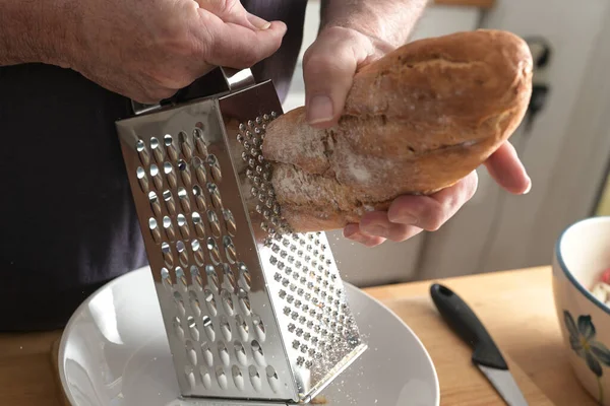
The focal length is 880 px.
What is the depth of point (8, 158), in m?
0.60
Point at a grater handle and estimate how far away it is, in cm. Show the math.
Pixel: (203, 87)
Endpoints: (133, 110), (251, 72)
Span in the image = √((251 - 133)² + (110 - 72)²) = 124 px
Actual span ≈ 7.2 cm
Depth = focal length · actual span / span in the image = 880 · 7.2 / 124 = 51.1 cm
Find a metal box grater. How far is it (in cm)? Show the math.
Pixel: (232, 251)
Endpoints: (180, 92), (287, 403)
Span in the image = √((287 - 180)² + (403 - 92)²) = 329 px
Actual span ≈ 19.9 cm
Depth = focal length · actual span / span in the image = 880 · 19.9 / 329 = 53.2 cm
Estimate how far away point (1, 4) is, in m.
0.52
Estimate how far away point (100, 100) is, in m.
0.61
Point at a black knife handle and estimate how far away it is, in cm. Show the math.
Pixel: (467, 327)
Endpoints: (433, 284), (501, 368)
Span in the image = √((501 - 433)² + (368 - 284)²) = 108 px
Actual span ≈ 8.6 cm
Depth = focal length · actual span / span in the image = 880 · 8.6 / 108 = 70.1 cm
